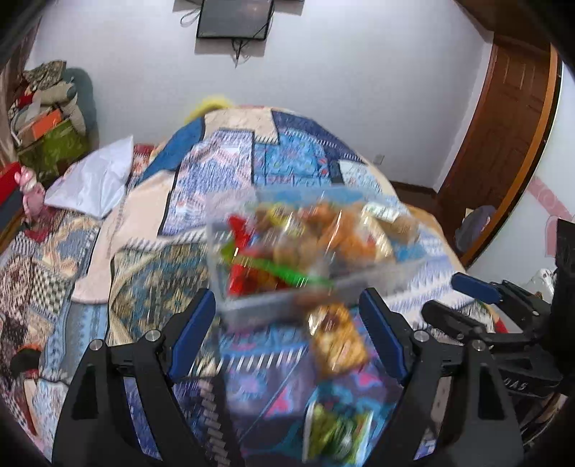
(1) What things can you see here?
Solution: I can see a bed with a patterned cover, a clear bin of packaged items, two loose packages, a wooden door, a folded white cloth and black gripper parts.
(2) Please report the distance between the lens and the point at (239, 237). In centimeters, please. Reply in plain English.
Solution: Its depth is about 21.7 cm.
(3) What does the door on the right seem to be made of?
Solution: It seems to be made of brown wood.
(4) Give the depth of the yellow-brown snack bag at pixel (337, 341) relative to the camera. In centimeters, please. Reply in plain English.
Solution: About 19.0 cm.
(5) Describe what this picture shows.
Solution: A clear bin full of packaged items sits on a bed with a patchwork-patterned cover, with two more small packages lying in front of it and black gripper parts at the bottom and right edges.
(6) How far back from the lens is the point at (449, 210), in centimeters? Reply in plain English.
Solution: Around 173.3 cm.
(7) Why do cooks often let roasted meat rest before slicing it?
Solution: Resting helps the meat keep more of its juices when it is cut.
